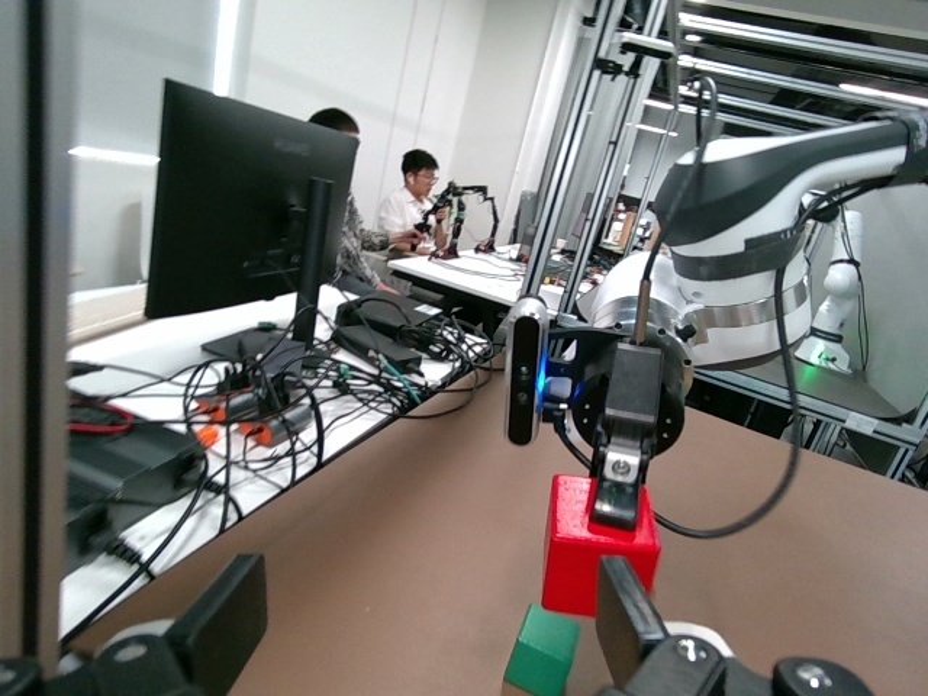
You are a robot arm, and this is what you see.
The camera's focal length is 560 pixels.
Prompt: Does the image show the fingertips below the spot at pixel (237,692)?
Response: no

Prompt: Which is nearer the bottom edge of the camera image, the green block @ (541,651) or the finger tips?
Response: the green block @ (541,651)

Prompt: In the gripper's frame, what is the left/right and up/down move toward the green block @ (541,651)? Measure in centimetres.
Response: 7.1 cm right, 21.2 cm down

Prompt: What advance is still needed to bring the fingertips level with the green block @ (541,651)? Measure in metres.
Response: 0.285 m

